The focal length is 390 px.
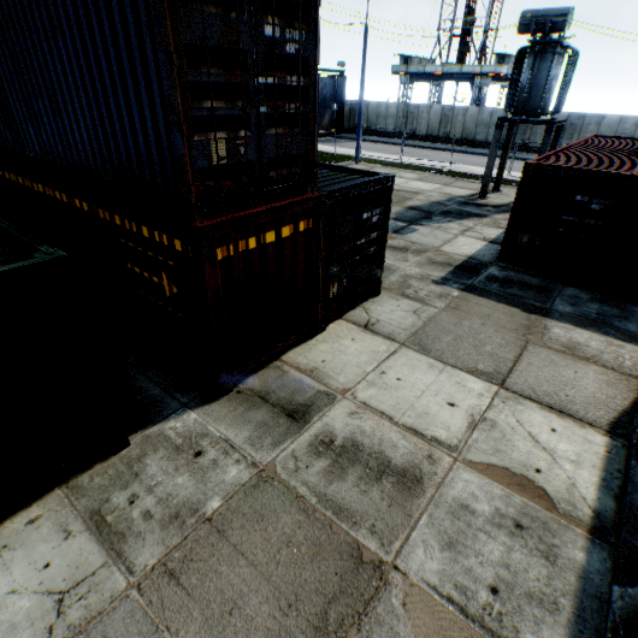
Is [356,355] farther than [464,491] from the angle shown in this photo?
Yes

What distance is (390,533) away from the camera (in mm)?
4702

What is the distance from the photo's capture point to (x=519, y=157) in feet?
106

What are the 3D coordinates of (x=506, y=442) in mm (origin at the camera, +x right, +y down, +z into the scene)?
(2917, 1921, 5967)

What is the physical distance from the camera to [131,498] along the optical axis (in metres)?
5.02

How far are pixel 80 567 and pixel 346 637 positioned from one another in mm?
2991

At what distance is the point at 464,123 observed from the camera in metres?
36.8

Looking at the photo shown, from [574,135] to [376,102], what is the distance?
64.4 feet

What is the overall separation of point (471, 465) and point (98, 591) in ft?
15.9

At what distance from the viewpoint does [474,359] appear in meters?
7.80

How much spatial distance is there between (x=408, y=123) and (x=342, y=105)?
787cm

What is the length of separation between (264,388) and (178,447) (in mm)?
1734

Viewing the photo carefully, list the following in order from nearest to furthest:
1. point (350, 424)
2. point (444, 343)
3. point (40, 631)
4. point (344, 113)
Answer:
point (40, 631) < point (350, 424) < point (444, 343) < point (344, 113)

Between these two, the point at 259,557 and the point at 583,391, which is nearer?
the point at 259,557

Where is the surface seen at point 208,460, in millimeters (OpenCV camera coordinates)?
(-1583, 2037, 5563)

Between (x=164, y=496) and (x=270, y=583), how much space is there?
1.81m

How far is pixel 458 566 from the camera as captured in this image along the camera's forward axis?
4.39 m

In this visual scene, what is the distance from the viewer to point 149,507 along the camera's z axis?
4.93 m

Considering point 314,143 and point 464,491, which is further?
point 314,143

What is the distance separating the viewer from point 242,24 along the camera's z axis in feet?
16.0

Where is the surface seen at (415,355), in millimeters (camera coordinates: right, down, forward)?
(1985, 751, 7856)

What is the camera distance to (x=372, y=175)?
29.0 feet

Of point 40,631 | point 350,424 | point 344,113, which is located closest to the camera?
point 40,631
